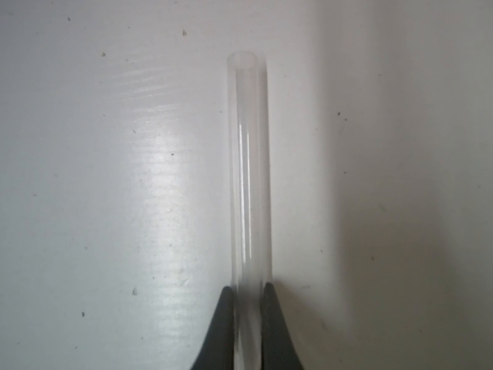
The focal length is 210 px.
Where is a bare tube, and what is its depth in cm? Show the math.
Position in the image: (248, 100)
Opposite edges: (231, 211), (270, 210)
Apparent size = sqrt((270 - 231)^2 + (211 - 210)^2) = 39 px
True size: about 1.8 cm
Depth = focal length * true size / apparent size = 210 * 1.8 / 39 = 9.7 cm
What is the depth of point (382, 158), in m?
0.099
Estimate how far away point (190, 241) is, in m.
0.099
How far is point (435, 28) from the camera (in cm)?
10.2
